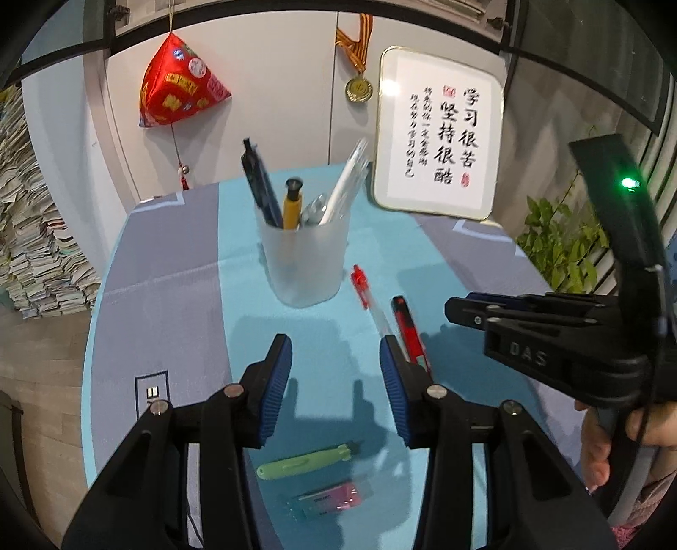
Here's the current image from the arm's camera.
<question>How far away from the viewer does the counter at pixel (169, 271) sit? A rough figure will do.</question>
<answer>Looks like 25 centimetres.</answer>
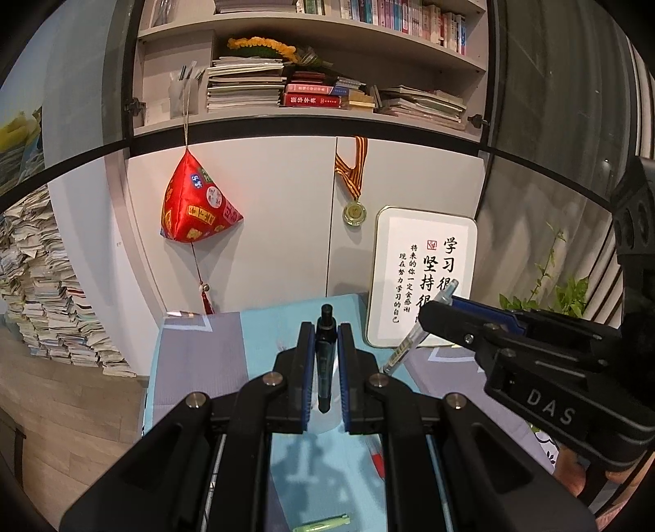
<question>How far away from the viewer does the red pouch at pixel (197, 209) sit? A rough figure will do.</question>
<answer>Looks like 42 centimetres.</answer>
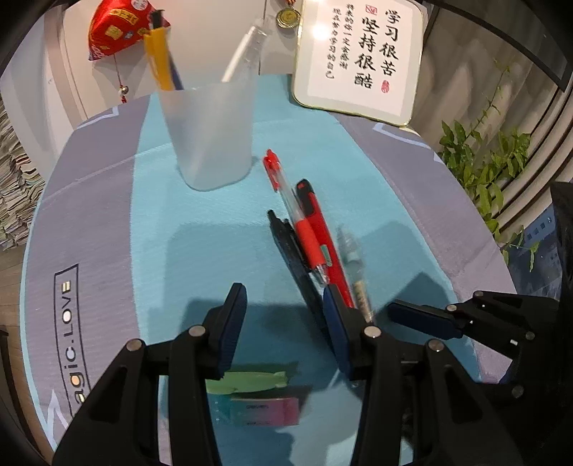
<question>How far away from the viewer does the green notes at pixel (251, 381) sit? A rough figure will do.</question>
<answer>Looks like 11 centimetres.</answer>
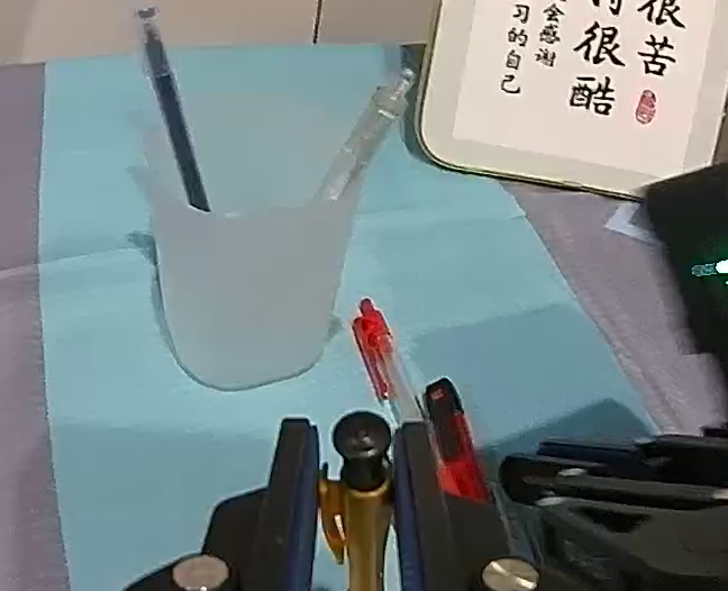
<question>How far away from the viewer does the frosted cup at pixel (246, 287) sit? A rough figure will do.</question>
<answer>Looks like 23 centimetres.</answer>
